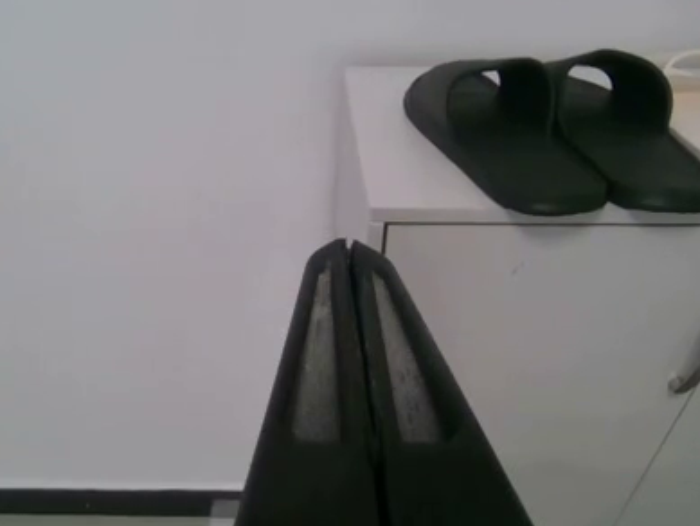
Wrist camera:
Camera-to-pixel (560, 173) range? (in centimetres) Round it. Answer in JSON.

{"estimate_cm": 30}

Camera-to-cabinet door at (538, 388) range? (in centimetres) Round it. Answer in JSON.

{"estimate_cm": 37}

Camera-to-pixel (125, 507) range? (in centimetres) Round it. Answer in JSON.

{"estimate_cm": 77}

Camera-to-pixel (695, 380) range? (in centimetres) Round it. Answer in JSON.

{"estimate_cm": 37}

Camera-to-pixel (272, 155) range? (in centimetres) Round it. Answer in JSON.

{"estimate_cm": 52}

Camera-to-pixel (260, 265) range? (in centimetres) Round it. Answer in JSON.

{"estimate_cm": 58}

